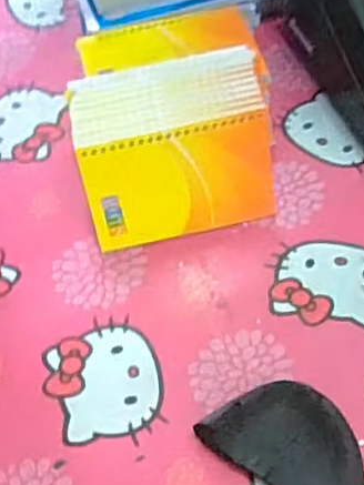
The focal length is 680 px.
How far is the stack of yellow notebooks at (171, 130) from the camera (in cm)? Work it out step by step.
Edge pixels: (150, 21), (198, 233)
True size ≈ 16.2 cm
Size in the image = √((198 - 150)² + (233 - 21)²) = 217 px
Depth = focal length · true size / size in the image = 680 · 16.2 / 217 = 50.8 cm
